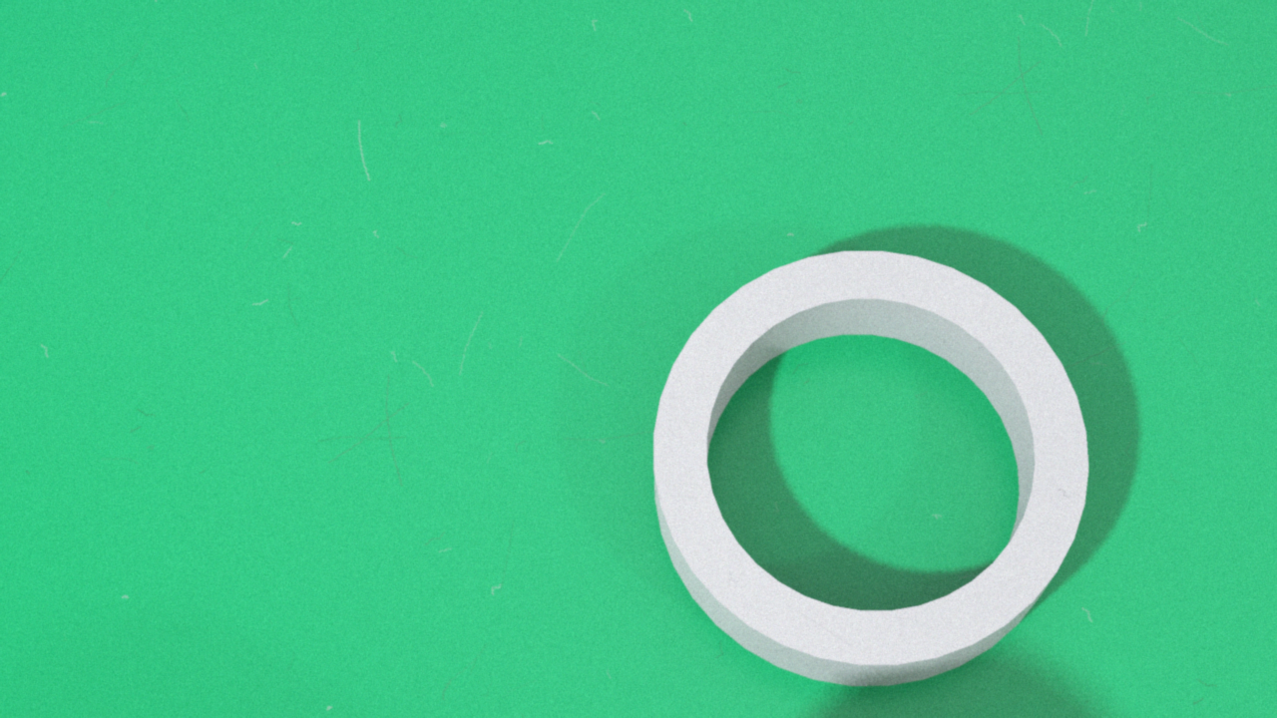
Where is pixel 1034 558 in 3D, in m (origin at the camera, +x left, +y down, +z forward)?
(-0.090, 0.045, 0.487)

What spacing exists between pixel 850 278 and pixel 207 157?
0.557ft

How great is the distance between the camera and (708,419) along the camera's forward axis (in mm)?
499

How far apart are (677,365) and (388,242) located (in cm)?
8.8

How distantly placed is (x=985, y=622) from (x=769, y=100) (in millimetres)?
152

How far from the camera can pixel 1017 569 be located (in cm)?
48.6

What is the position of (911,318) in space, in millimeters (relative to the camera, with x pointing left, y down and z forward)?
(-66, -10, 516)

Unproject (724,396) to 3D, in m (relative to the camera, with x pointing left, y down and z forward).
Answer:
(-0.021, 0.009, 0.516)

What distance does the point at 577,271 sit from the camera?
0.539 meters

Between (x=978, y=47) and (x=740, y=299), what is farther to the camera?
(x=978, y=47)

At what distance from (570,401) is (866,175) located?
9.6cm

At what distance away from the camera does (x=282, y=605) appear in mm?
510

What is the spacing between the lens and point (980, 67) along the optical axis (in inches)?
21.91

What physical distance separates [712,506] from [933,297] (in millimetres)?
74

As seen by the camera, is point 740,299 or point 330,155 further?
point 330,155

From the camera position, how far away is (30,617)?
51.0cm

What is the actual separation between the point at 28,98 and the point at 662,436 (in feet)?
0.640

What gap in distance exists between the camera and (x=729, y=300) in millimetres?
510

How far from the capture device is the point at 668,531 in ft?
1.621

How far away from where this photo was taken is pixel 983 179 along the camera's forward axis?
546mm
